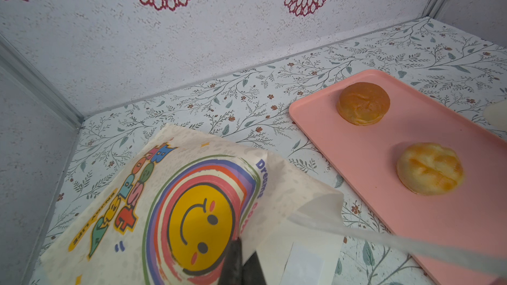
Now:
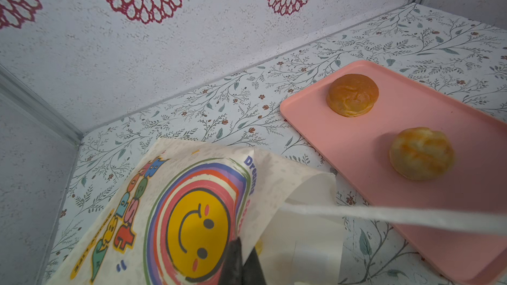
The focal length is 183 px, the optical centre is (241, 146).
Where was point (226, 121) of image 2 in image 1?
[233, 118]
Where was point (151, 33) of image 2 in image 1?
[163, 20]
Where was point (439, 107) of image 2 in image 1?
[448, 123]
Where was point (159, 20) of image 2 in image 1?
[172, 7]
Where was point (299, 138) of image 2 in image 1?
[306, 142]
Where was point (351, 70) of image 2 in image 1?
[363, 78]
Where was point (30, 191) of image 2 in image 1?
[27, 171]
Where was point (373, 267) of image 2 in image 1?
[375, 278]
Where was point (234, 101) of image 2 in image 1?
[242, 98]
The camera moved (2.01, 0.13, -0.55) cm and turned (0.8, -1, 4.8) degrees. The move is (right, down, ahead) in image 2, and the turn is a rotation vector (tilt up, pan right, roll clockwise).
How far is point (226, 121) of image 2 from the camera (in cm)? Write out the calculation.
In image 1: (233, 118)
Lens distortion: small
With the camera's turn undone = (233, 118) rotated by (-0.8, 1, -4.8) degrees = (234, 121)
Shift in x = 234 - 226 = 8 px, too small to triangulate
Estimated depth: about 44.7 cm
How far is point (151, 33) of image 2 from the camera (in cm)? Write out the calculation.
In image 1: (163, 20)
Lens distortion: small, but non-square pixels can throw off triangulation
Estimated depth: about 45.9 cm
